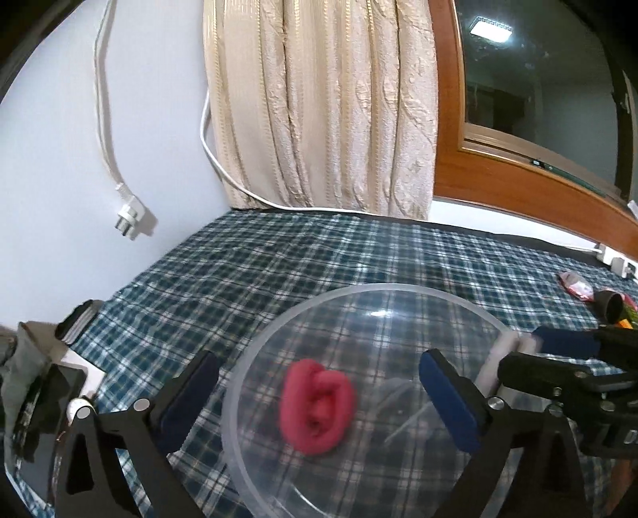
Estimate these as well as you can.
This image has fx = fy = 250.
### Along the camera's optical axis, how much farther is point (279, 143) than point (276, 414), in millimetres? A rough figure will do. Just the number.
241

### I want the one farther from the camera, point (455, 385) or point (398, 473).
point (398, 473)

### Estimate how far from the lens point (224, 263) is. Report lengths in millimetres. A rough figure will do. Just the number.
325

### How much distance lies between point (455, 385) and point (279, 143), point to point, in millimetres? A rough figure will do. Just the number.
447

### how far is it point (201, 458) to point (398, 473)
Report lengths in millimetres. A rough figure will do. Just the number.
128

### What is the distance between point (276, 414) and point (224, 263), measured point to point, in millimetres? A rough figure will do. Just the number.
233

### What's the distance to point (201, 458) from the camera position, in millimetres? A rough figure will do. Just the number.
118

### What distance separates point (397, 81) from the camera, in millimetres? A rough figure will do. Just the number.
297

